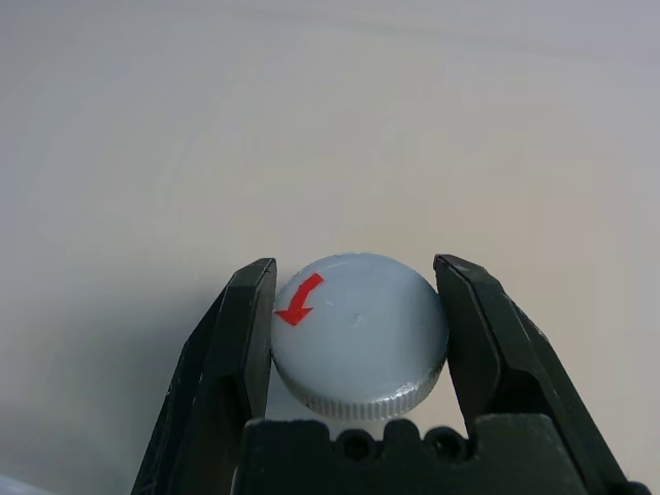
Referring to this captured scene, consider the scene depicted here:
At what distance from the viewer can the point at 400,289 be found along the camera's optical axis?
0.12 meters

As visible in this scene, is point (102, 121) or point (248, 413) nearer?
point (248, 413)

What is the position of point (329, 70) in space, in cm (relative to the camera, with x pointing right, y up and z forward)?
(0.9, 14.5, 33.7)

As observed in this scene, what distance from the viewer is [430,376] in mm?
106

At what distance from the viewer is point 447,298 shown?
0.12 meters

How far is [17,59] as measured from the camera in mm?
363

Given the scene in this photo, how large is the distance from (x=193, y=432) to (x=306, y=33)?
15.50 inches

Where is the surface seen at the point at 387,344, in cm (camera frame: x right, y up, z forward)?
(1.8, -2.6, 10.9)

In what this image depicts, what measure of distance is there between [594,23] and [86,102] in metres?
0.46

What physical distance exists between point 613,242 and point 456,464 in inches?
8.20

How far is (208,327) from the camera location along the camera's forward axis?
0.304 ft

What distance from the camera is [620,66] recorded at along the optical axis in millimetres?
335

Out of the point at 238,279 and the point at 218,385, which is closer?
the point at 218,385

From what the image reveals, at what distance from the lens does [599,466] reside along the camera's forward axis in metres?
0.06

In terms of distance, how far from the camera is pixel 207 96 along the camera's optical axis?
0.31m

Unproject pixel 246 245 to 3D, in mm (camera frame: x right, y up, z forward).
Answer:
(-38, 0, 214)

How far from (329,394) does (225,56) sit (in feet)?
1.11

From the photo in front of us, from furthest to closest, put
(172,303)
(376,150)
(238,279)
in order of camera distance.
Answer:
(376,150) > (172,303) > (238,279)

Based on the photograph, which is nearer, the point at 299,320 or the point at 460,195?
the point at 299,320

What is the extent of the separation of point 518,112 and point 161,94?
26.9 centimetres

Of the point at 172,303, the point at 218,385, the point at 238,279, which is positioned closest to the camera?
the point at 218,385

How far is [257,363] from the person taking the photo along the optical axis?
0.09 meters

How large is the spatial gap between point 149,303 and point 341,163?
0.14 metres
